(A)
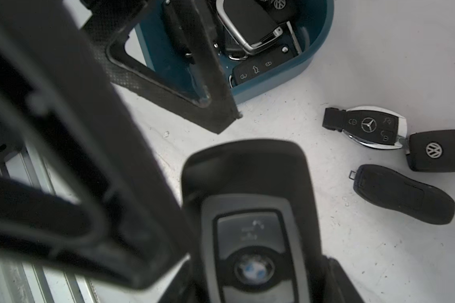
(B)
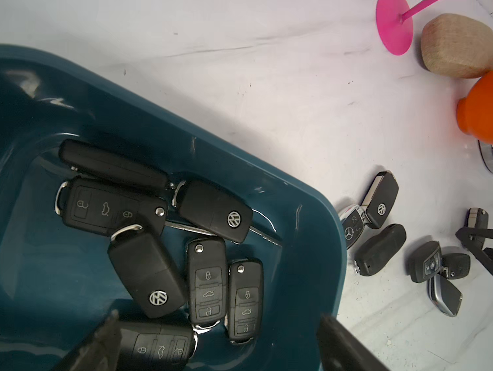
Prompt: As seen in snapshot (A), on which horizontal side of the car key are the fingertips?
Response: left

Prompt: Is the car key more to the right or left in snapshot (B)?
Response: left

